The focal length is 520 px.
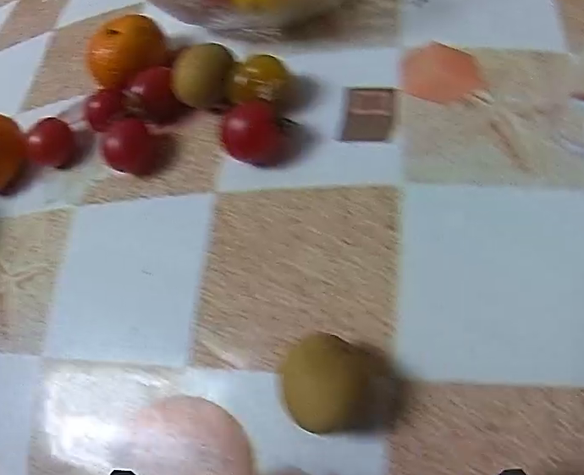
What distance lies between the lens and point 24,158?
233mm

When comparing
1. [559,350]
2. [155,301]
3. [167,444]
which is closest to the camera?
[559,350]

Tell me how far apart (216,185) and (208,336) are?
0.057 meters

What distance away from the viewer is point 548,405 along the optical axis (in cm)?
12.8

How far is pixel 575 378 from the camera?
5.10 inches

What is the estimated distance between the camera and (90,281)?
19.0 centimetres

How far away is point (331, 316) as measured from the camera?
157mm

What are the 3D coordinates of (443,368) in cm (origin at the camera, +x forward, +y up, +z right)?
(14.1, -3.7, 4.4)

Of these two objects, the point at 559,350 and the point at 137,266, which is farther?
the point at 137,266

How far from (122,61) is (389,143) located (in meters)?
0.116

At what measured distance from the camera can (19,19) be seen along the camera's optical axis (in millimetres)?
303

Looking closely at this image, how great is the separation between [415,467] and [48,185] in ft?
0.629

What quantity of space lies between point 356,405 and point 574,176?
10.4 centimetres

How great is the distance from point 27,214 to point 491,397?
0.667 ft

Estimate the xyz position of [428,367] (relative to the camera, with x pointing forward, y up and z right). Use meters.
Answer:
(0.143, -0.037, 0.039)

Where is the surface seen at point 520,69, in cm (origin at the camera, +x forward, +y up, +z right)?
(17.7, 6.7, 8.4)

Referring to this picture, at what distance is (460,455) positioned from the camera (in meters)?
0.130

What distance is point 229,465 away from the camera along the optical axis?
0.480 ft

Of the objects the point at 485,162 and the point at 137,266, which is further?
the point at 137,266

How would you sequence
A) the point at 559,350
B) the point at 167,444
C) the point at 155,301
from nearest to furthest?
1. the point at 559,350
2. the point at 167,444
3. the point at 155,301

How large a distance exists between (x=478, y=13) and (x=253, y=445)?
18.7cm

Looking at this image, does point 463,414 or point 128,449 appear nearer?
point 463,414

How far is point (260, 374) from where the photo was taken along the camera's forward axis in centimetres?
15.6
